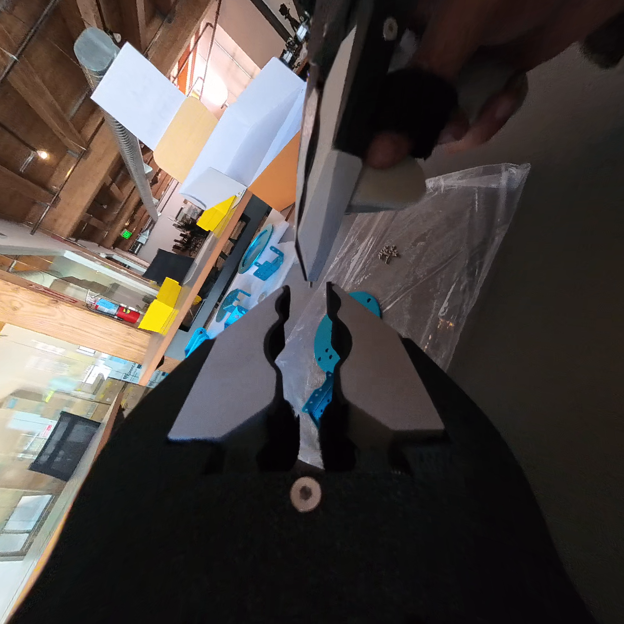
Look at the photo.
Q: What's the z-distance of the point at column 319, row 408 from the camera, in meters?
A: 0.213 meters.
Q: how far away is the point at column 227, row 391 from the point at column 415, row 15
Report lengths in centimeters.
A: 15.6 centimeters.
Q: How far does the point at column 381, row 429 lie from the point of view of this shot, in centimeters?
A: 6.5 centimeters.
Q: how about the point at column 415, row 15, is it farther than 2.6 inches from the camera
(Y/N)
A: Y.
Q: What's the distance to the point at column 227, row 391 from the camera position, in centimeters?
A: 7.4 centimeters.
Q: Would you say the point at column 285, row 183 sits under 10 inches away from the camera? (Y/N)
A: N.
